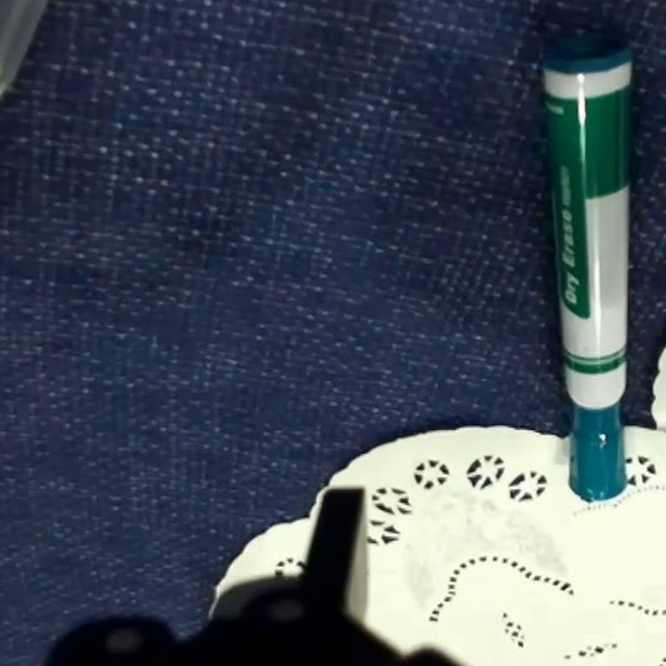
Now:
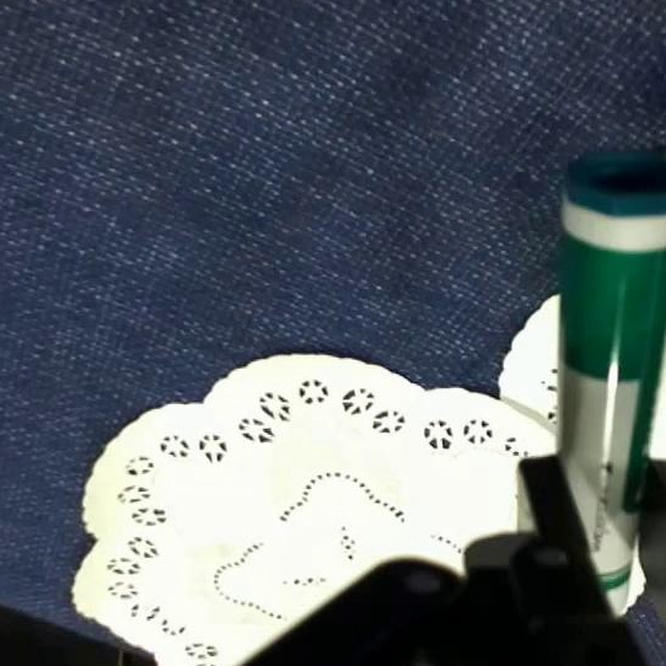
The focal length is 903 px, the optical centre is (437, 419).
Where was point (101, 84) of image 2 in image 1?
[96, 189]
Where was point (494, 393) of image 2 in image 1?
[648, 424]
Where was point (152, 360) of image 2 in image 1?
[241, 483]
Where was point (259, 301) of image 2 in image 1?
[343, 388]
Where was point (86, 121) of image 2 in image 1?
[92, 236]
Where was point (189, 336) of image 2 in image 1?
[274, 447]
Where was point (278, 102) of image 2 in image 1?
[303, 151]
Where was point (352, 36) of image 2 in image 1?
[370, 44]
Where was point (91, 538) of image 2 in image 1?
out of view
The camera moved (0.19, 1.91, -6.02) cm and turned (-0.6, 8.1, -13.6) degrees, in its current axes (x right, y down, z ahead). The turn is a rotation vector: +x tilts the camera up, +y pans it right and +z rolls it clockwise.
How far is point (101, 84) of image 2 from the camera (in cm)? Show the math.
Match in image 1: (96, 189)
Lens distortion: small
Corrected for the turn = (96, 189) rotated by (0.6, -8.1, 13.6) degrees = (12, 70)
Disparity in x = 12 - 101 = -89 px
Pixels from centre = 12 - 437 = -425 px
Depth = (focal length · move right - pixels from centre · move ahead) / disparity = (903 · 0.19 - (-425) · (-6.02)) / (-89) = (171.57 - 2558.5) / (-89) = -2386.93 / (-89) = 26.8 cm
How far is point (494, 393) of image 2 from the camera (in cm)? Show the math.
Match in image 1: (648, 424)
Lens distortion: small
Corrected for the turn = (648, 424) rotated by (0.6, -8.1, 13.6) degrees = (512, 448)
Disparity in y = 448 - 393 = 55 px
Pixels from centre = 448 - 419 = 29 px
Depth = (focal length · move down - pixels from centre · move ahead) / disparity = (903 · 1.91 - 29 · (-6.02)) / 55 = (1724.73 - (-174.58)) / 55 = 1899.31 / 55 = 34.5 cm
